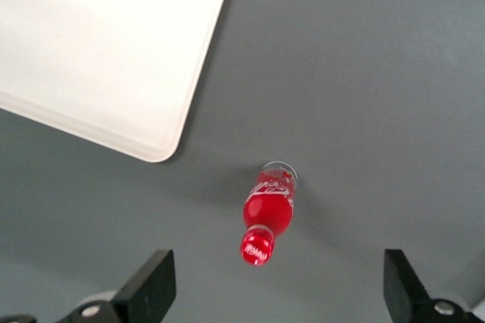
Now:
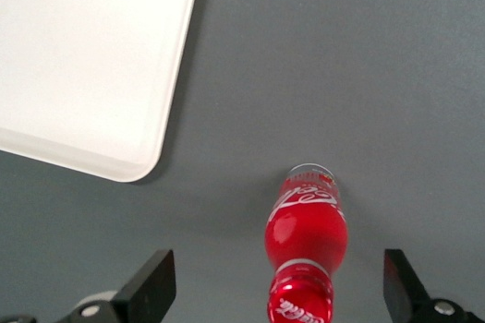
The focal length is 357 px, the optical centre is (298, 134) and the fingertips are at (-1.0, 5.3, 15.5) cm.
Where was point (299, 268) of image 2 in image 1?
[258, 230]
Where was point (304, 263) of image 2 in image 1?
[262, 228]
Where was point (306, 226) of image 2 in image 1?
[267, 208]
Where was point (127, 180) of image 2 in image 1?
[153, 161]
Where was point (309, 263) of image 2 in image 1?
[265, 228]
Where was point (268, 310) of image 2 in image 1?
[240, 249]
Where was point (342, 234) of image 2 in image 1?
[287, 215]
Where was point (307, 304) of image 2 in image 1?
[260, 247]
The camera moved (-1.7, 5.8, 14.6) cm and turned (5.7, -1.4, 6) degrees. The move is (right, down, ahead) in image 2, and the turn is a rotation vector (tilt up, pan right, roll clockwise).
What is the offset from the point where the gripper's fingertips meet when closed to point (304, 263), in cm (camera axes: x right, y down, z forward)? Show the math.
Match in image 1: (262, 228)
Lens distortion: small
With the camera's turn undone = (262, 228) rotated by (-5.7, 1.4, -6) degrees = (282, 270)
Parallax in x = 282 - 304 = -22 px
Pixels from centre = 282 - 298 = -16 px
Depth = (focal length * move right - pixels from centre * move ahead) / parallax = (357 * (-1.7) - (-16) * 14.6) / (-22) = (-606.9 - (-233.6)) / (-22) = -373.3 / (-22) = 17.0 cm
Right of the camera = (x - centre x) * depth / focal length = (304 - 298) * 17.0 / 357 = 0.3 cm
Down from the camera = (y - centre y) * depth / focal length = (263 - 134) * 17.0 / 357 = 6.1 cm
From the fingertips = (right, down, depth) - fingertips = (0.3, 6.1, 17.0) - (-1.0, 5.3, 15.5) = (1.3, 0.8, 1.5) cm
Between the fingers? maybe
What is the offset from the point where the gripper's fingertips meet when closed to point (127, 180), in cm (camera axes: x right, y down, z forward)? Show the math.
Match in image 1: (153, 161)
Lens distortion: small
With the camera's turn undone = (153, 161) rotated by (-5.7, 1.4, -6) degrees = (167, 211)
Parallax in x = 167 - 127 = 40 px
Pixels from centre = 167 - 298 = -131 px
Depth = (focal length * move right - pixels from centre * move ahead) / parallax = (357 * (-1.7) - (-131) * 14.6) / 40 = (-606.9 - (-1912.6)) / 40 = 1305.7 / 40 = 32.6 cm
Right of the camera = (x - centre x) * depth / focal length = (127 - 298) * 32.6 / 357 = -15.6 cm
Down from the camera = (y - centre y) * depth / focal length = (180 - 134) * 32.6 / 357 = 4.2 cm
From the fingertips = (right, down, depth) - fingertips = (-15.6, 4.2, 32.6) - (-1.0, 5.3, 15.5) = (-14.6, -1.1, 17.1) cm
Between the fingers? no
